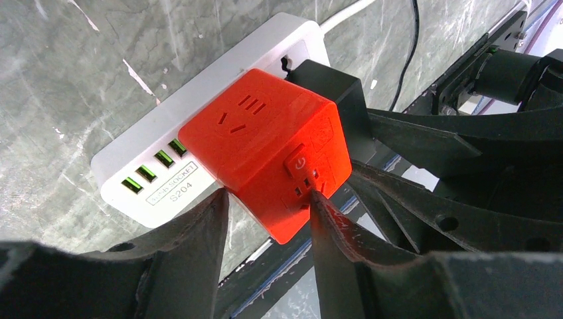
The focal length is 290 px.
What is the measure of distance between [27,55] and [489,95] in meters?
0.48

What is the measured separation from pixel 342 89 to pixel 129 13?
11.5 centimetres

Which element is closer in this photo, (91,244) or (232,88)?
(232,88)

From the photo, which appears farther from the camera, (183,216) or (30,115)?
(30,115)

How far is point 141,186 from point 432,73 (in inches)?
13.61

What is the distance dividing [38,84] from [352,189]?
17.9 centimetres

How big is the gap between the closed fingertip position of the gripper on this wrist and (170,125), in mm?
66

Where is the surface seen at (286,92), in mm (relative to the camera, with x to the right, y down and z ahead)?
(3, -33, 136)

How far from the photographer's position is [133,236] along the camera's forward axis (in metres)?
0.20

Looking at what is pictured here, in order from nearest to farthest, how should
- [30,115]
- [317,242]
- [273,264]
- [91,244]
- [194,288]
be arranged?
[194,288], [317,242], [30,115], [91,244], [273,264]

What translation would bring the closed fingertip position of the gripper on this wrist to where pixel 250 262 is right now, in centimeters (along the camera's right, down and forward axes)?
(-2.6, 9.1, 15.7)

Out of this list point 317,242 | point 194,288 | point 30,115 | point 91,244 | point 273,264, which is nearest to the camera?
point 194,288

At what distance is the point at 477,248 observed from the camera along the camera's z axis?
0.12m

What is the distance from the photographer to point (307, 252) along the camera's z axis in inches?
14.17

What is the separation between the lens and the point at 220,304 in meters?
0.31

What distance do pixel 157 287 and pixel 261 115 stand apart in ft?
0.29

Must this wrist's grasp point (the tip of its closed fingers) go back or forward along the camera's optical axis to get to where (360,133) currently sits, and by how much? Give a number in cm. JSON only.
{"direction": "forward", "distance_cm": 3.1}

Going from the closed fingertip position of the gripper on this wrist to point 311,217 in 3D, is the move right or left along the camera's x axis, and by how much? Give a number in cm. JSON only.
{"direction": "right", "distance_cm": 2.0}

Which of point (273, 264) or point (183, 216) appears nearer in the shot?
point (183, 216)

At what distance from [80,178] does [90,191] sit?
0.01m

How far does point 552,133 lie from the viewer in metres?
0.12

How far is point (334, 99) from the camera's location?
154 mm

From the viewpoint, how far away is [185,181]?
0.563 ft

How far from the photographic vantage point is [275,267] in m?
0.34

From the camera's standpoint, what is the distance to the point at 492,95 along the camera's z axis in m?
0.39

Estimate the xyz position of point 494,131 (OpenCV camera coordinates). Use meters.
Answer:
(0.108, -0.015, 0.143)

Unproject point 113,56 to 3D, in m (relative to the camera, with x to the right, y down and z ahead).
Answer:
(-0.086, -0.054, 0.146)
